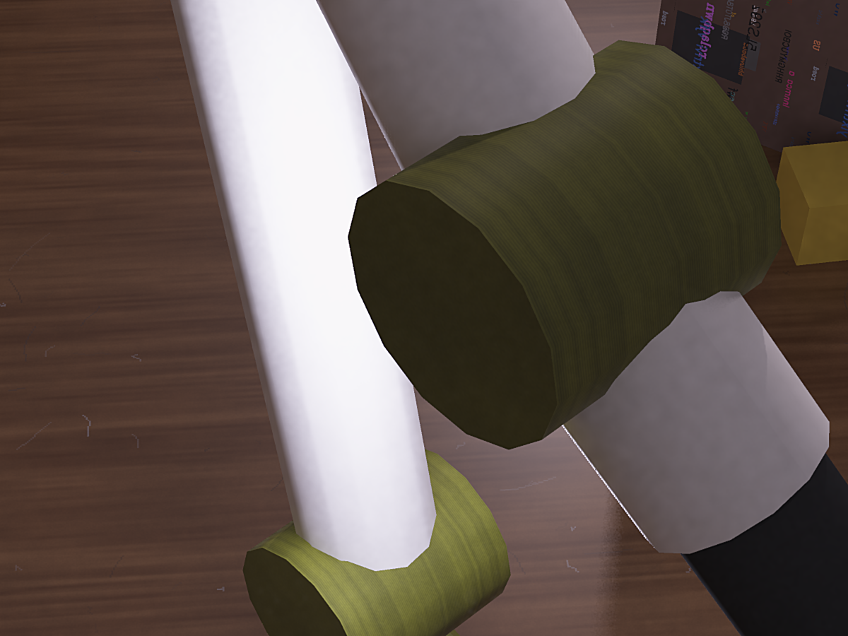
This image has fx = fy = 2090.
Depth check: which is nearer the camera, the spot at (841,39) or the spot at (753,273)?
spot at (753,273)
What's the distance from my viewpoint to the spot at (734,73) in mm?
1037
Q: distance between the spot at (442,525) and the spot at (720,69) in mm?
401
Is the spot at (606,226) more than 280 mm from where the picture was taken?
yep
